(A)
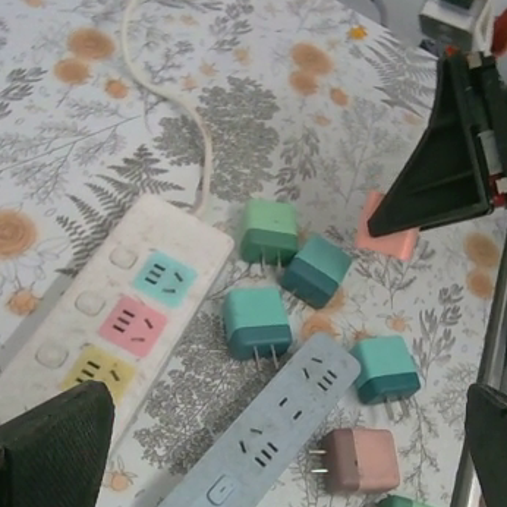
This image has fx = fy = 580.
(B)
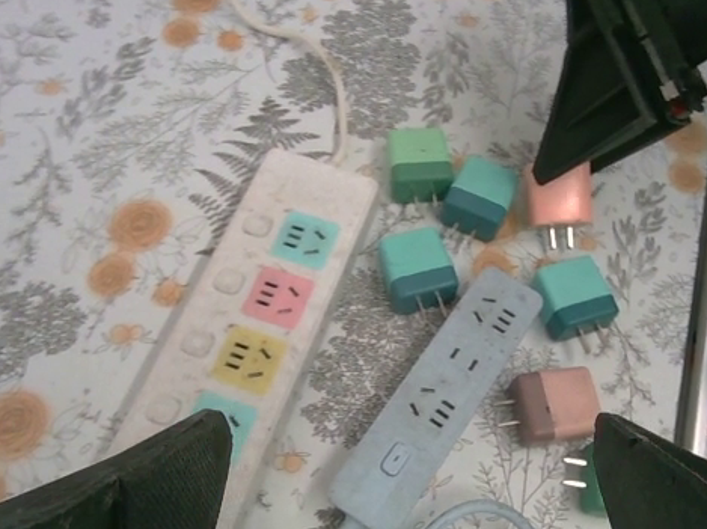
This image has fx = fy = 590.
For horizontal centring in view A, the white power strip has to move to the right.
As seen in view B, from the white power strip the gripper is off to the right.
